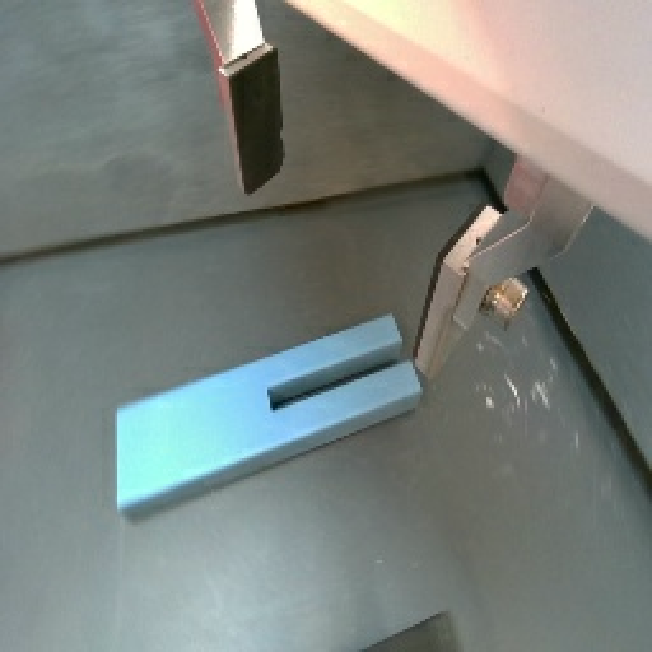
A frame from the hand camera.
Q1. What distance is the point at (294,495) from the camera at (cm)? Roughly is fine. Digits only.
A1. 19

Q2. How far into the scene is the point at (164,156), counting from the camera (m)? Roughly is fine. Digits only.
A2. 0.26

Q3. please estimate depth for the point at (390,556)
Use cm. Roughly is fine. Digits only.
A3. 18

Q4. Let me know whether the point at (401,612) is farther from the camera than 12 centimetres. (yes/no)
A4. Yes

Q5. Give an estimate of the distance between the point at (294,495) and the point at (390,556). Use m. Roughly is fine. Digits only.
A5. 0.05

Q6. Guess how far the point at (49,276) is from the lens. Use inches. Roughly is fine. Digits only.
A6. 10

